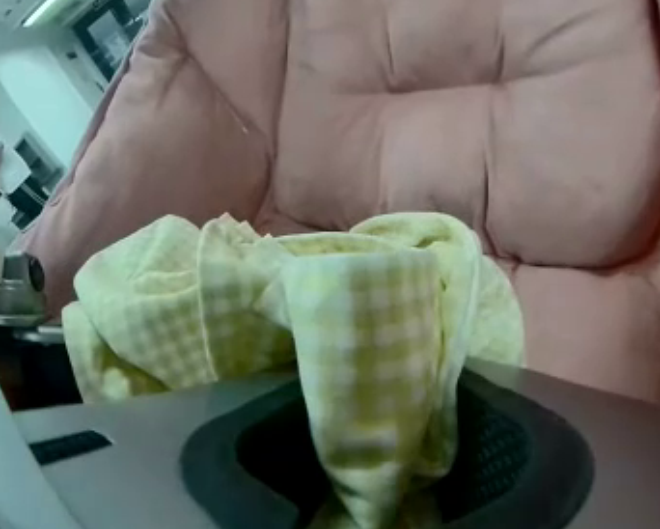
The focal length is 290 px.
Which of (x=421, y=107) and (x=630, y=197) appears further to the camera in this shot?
(x=421, y=107)

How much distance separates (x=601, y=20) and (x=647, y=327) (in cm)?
18.7

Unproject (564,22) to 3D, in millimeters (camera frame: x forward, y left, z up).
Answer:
(102, -138, 144)

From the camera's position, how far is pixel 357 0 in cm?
19.8

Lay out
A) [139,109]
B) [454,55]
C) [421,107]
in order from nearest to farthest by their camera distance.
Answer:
1. [454,55]
2. [421,107]
3. [139,109]

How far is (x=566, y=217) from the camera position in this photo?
14.1 cm

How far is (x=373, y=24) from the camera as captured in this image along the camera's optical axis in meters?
0.200

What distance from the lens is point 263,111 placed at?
0.286 meters

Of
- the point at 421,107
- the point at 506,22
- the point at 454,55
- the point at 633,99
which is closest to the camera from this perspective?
the point at 633,99

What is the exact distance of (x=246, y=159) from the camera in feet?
0.972

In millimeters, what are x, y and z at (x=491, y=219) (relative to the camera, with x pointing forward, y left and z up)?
(187, -115, 30)

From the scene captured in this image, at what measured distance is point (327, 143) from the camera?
260 millimetres

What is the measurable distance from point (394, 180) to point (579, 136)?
0.144m

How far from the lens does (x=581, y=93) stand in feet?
0.367

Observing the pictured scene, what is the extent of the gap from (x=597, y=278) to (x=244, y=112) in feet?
1.133

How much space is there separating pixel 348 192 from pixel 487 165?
4.93 inches

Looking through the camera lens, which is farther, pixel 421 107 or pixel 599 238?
pixel 421 107

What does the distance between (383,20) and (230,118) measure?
0.598ft

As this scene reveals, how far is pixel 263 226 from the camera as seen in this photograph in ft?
1.044

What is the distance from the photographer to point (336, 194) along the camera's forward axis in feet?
0.878

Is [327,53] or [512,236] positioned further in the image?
[327,53]

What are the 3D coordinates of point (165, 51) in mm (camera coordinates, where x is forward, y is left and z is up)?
(248, 187, 212)

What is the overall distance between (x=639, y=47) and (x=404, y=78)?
7.09 inches
